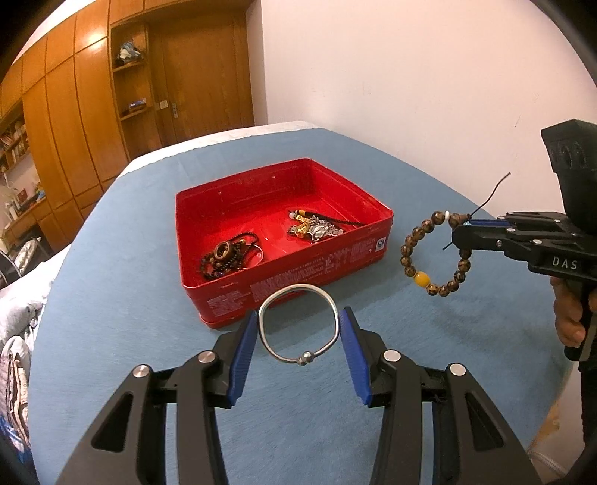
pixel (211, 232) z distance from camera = 351 millimeters.
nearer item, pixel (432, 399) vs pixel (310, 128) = Pixel (432, 399).
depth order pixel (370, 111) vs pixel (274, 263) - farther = Pixel (370, 111).
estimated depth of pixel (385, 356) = 75 millimeters.
